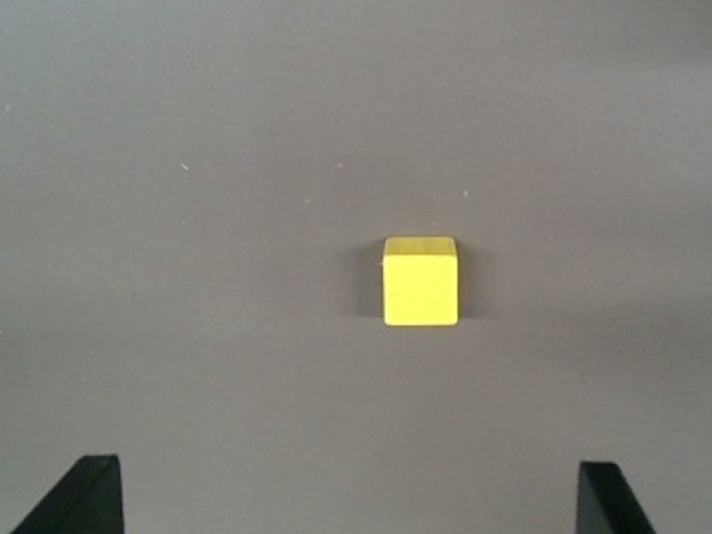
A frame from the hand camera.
Question: Along the tool's pointing axis, how far past the tip is the block? Tell me briefly.
Answer: Approximately 350 mm.

Question: Check: the block lies to the left of the end effector?
Answer: No.

